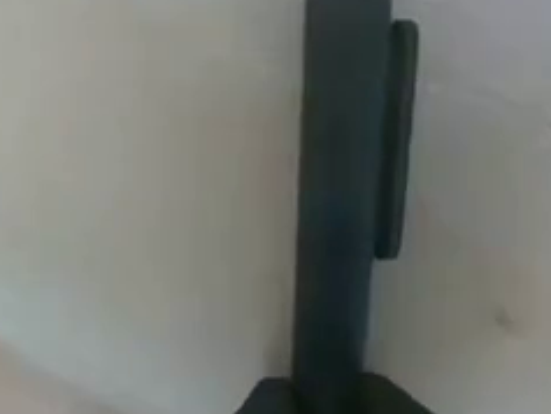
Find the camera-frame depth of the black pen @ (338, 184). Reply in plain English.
Roughly 0.084m from the viewpoint.
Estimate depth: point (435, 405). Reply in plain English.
Close to 0.095m.
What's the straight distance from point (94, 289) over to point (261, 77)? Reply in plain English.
roughly 0.032m
